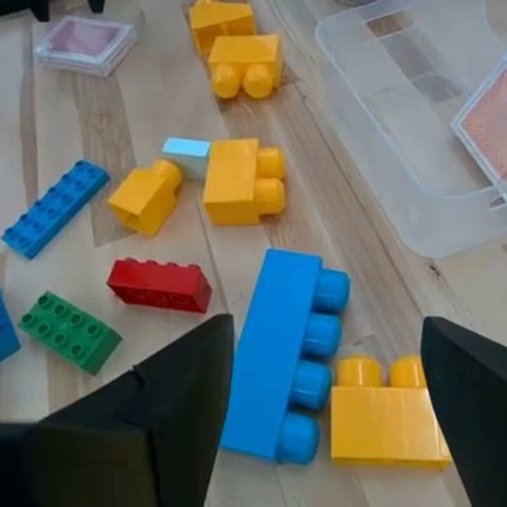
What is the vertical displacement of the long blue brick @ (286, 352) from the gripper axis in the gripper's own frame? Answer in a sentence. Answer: Seen from the wrist camera, the long blue brick @ (286, 352) sits off the gripper axis vertically, at 96 millimeters down.
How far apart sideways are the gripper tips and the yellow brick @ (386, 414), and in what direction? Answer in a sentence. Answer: Centering the tool tip on the yellow brick @ (386, 414) calls for a sideways translation of 44 millimeters right.
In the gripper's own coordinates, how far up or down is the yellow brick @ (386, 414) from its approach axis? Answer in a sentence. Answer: Looking through the wrist camera, the vertical separation between the gripper's forward line and the yellow brick @ (386, 414) is 113 millimeters down.
